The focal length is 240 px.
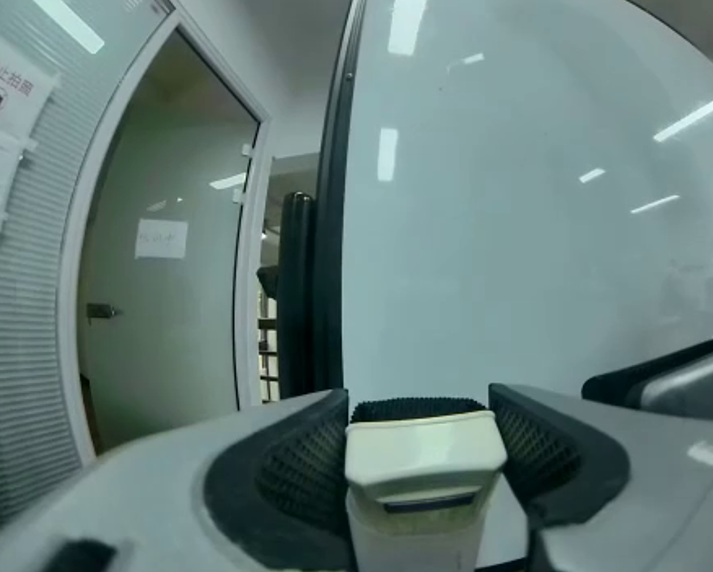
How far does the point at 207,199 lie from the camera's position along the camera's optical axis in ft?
4.250

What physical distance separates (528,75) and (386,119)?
14.9cm

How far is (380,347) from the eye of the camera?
6.04 inches

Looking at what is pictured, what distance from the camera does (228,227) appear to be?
1.461 m

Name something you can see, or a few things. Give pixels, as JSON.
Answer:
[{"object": "eraser", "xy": [422, 502]}]

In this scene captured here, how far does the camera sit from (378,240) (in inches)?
6.21

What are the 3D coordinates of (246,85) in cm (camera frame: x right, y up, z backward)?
(-74.4, 121.6, -125.2)

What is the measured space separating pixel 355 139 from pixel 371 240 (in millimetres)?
79

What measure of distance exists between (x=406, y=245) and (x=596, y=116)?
0.229 meters

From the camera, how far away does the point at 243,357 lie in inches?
57.28

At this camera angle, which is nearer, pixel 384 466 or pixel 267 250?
pixel 384 466

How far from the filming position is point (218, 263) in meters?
1.415

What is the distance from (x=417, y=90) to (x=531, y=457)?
23.9 centimetres

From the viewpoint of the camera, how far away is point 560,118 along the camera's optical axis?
138mm

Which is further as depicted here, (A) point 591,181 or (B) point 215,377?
(B) point 215,377

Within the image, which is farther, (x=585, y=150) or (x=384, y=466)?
(x=585, y=150)

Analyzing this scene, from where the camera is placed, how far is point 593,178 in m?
0.131

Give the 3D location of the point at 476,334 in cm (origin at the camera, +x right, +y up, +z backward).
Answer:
(7.6, -3.3, -14.4)
